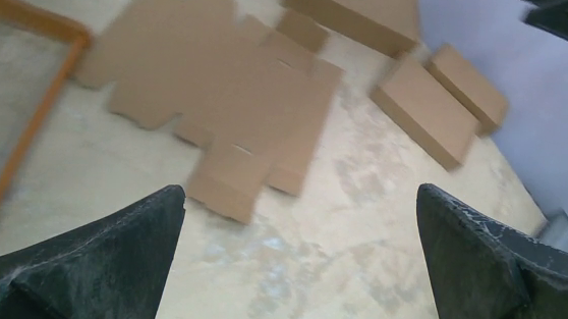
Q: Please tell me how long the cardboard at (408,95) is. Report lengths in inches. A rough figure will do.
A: Around 8 in
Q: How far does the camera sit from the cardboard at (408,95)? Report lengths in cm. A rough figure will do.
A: Around 71 cm
